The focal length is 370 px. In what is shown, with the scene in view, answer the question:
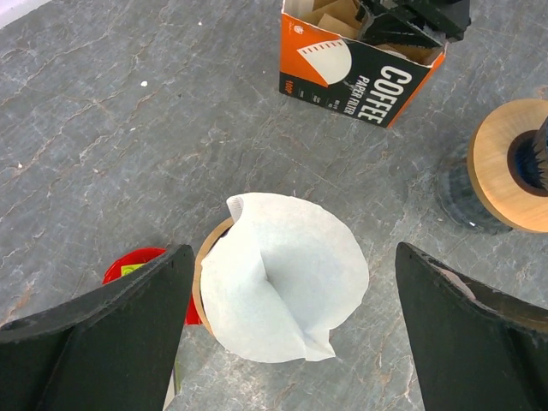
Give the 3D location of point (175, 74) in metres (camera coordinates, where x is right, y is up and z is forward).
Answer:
(-0.111, 0.150, 0.430)

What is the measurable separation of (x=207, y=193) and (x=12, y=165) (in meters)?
0.209

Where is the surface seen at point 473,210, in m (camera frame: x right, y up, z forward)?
(0.198, -0.005, 0.355)

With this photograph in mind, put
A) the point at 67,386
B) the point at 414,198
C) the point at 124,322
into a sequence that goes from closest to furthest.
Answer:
the point at 67,386 → the point at 124,322 → the point at 414,198

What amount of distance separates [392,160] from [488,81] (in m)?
0.161

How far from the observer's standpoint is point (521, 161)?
0.301 m

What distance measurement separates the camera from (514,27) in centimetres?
44.4

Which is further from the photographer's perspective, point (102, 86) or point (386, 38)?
point (102, 86)

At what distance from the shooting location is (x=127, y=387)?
0.093 m

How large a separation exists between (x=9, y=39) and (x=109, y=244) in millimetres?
263

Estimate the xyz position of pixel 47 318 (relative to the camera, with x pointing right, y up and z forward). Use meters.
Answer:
(-0.048, -0.024, 0.081)

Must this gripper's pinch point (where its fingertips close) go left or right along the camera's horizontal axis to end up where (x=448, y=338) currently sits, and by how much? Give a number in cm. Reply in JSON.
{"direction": "right", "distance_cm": 3.8}

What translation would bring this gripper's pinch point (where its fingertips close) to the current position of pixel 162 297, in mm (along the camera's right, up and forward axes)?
(-42, -9, -34)

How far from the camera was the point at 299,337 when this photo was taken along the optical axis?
22.3 centimetres

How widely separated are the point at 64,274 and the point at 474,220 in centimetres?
42.4

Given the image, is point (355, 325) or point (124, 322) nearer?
point (124, 322)

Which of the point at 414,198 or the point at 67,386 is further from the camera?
the point at 414,198

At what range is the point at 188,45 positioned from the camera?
0.436m

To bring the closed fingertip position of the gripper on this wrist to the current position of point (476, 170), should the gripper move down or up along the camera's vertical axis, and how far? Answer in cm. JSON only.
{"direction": "up", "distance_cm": 4.8}

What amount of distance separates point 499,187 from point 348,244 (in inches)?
6.50

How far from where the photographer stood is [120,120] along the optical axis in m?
0.420

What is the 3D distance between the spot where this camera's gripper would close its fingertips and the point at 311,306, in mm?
117

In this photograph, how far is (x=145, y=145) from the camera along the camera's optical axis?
0.415 meters

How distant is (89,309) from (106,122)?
14.97 inches

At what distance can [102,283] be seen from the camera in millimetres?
390

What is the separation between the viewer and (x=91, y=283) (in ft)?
1.279

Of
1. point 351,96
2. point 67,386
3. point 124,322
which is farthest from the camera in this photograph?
point 351,96
